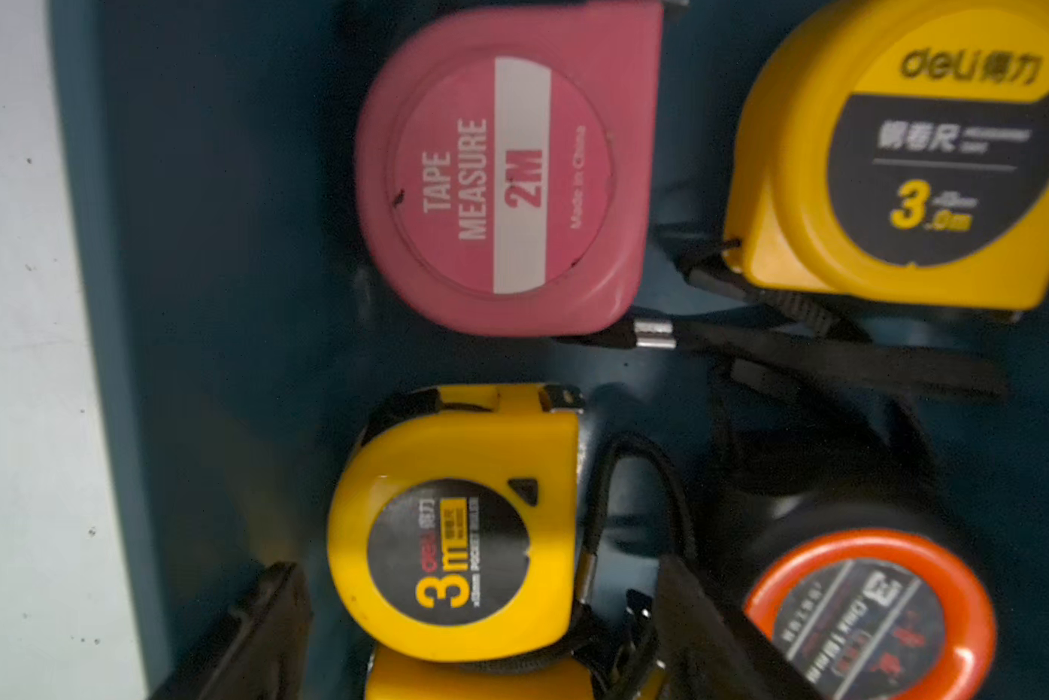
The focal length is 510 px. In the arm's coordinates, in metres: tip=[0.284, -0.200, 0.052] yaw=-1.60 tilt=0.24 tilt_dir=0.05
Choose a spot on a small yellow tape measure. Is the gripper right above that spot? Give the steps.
Small yellow tape measure: at (462, 544)
Where the gripper would land: (462, 557)
Error right in the picture ~ 0.000 m
Error up in the picture ~ 0.002 m
Picture right, in the arm's axes = (cos(yaw), sin(yaw)) = (cos(-1.60), sin(-1.60)) = (-0.029, -1.000)
Picture up, in the arm's axes = (-sin(yaw), cos(yaw)) = (1.000, -0.029)
Move = error right * picture right + error up * picture up = 0.000 * (-0.029, -1.000) + 0.002 * (1.000, -0.029) = (0.002, 0.000) m
Goal = tip + move = (0.284, -0.200) + (0.002, 0.000) = (0.286, -0.200) m
Distance to move = sqrt(0.002**2 + 0.000**2) = 0.002 m
Lined up (within 0.02 m)? 0.002 < 0.02, so yes
